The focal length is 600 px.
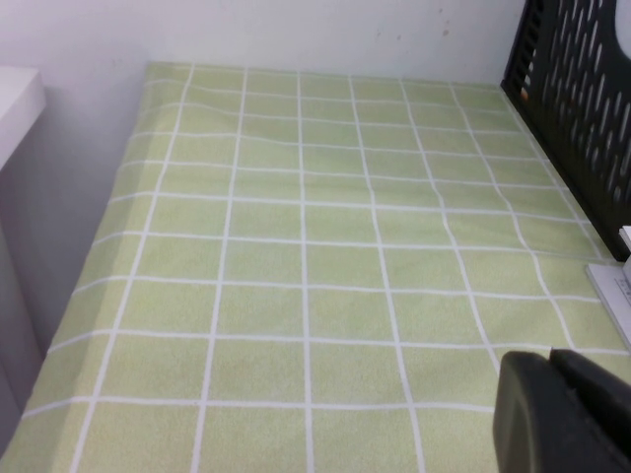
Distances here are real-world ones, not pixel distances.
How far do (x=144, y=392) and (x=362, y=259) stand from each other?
0.15m

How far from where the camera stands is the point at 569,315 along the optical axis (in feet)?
1.15

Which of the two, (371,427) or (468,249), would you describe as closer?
(371,427)

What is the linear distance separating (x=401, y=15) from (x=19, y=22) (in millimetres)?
344

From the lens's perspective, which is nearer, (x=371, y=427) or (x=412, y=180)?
(x=371, y=427)

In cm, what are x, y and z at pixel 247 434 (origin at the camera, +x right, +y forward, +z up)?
(-3.1, 27.1, -8.6)

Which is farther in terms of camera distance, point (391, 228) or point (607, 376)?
point (391, 228)

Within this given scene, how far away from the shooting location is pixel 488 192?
0.45m

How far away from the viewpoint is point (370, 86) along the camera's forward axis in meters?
0.57

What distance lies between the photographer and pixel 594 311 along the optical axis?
1.169 feet

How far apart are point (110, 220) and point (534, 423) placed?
1.124 feet

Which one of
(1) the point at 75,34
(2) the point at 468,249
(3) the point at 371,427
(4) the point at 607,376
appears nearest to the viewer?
(4) the point at 607,376

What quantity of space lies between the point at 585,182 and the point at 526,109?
0.423 feet

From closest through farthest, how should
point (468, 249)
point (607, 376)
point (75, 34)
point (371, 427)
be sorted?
point (607, 376), point (371, 427), point (468, 249), point (75, 34)

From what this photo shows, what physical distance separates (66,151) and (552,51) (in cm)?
47.6

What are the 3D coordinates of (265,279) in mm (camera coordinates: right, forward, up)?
(-30, 350, -21)

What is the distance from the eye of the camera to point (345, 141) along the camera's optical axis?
1.596 ft

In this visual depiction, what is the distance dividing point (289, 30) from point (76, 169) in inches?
10.71

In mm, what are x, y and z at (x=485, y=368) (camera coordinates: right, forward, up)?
(88, 315, -65)

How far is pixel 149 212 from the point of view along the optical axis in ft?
1.27

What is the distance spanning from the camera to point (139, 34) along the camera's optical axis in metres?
0.56

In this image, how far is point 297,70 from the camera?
1.911 ft

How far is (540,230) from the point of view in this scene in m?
0.41
